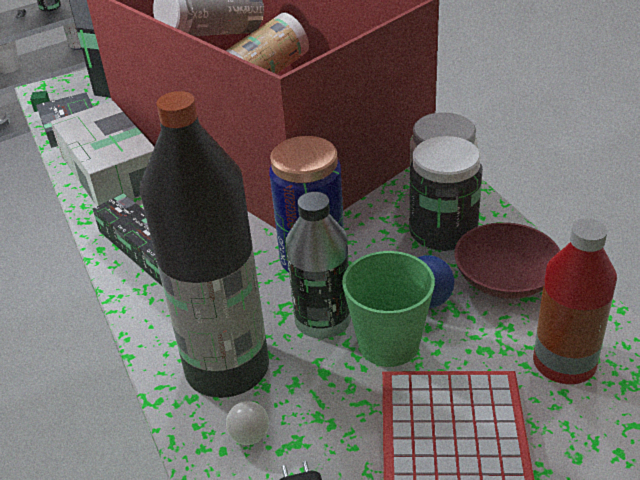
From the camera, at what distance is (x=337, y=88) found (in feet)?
3.077

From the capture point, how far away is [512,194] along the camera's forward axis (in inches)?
84.92

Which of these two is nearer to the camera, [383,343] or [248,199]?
[383,343]

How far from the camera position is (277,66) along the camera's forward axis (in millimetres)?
1150

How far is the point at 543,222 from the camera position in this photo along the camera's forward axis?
6.765 ft

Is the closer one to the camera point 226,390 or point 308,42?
point 226,390

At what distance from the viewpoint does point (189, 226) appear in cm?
68.7

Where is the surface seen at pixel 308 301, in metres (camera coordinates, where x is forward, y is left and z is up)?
(0.849, 0.012, -0.063)

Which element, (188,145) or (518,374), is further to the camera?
(518,374)

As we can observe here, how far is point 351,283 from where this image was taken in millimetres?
834

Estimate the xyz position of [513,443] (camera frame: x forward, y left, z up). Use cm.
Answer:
(74.4, -17.3, -18.2)

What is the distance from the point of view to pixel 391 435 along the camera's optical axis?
76.2 centimetres

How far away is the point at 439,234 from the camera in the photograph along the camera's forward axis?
0.955 m

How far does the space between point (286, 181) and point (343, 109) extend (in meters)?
0.142

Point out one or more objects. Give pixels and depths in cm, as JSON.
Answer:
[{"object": "bottle", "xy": [318, 269], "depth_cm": 81.8}, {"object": "cup", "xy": [388, 292], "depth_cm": 86.7}]

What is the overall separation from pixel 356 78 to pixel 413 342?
0.318 metres

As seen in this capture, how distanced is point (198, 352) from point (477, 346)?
286 millimetres

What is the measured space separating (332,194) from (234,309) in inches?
7.53
